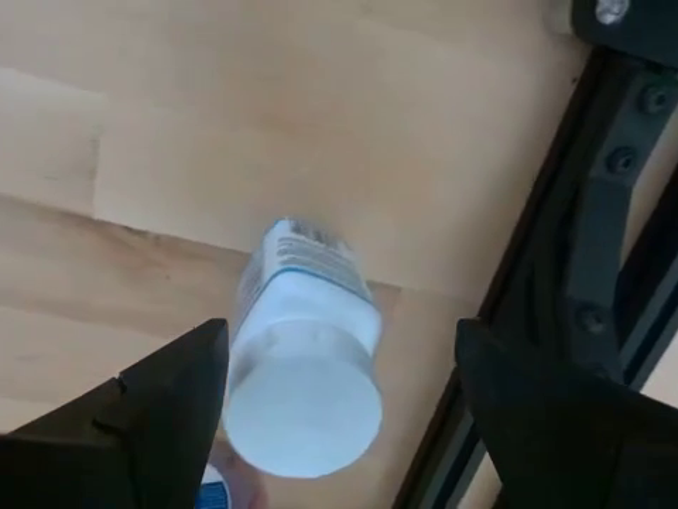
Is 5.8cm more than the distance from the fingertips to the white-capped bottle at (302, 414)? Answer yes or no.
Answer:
Yes.
